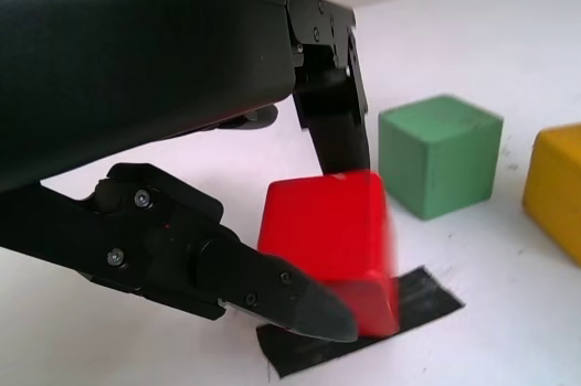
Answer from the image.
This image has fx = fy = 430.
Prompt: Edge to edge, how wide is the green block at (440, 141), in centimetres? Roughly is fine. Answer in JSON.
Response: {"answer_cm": 5}

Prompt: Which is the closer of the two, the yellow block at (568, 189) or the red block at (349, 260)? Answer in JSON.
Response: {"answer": "red block"}

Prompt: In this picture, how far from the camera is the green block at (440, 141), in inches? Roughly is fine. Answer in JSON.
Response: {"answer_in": 7}

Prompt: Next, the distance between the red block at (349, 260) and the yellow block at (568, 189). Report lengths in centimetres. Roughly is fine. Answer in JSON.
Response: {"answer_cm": 10}

